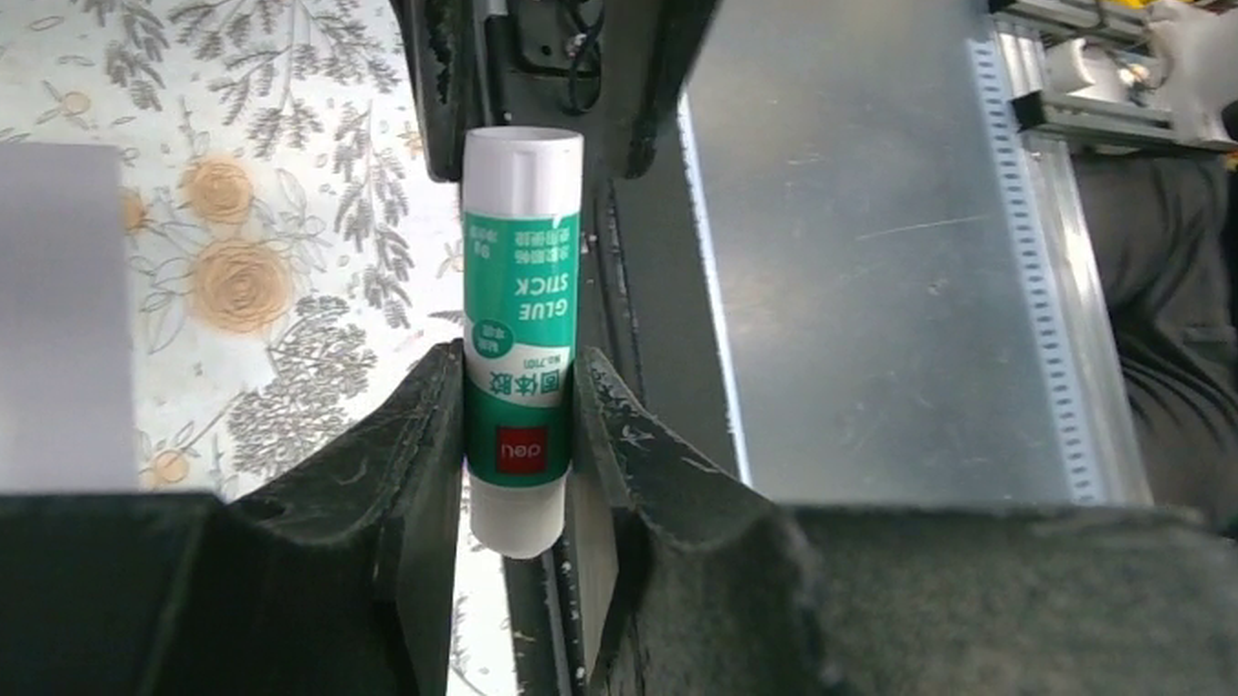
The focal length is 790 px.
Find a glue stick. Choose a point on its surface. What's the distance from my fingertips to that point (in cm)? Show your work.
Where the fingertips would meet: pixel (517, 365), depth ~ 14.9 cm
Glue stick: pixel (523, 161), depth ~ 11.8 cm
Ahead = object depth - fingertip depth = 11.8 - 14.9 = -3.1 cm
Right of the fingertips ~ 0.1 cm
Down from the fingertips ~ -3.4 cm
Straight-line distance = sqrt(ahead**2 + right**2 + down**2) = sqrt((-3.1)**2 + 0.1**2 + (-3.4)**2) = 4.6 cm
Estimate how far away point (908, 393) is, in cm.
53.3
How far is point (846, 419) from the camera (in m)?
0.498
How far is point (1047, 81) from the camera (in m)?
0.725
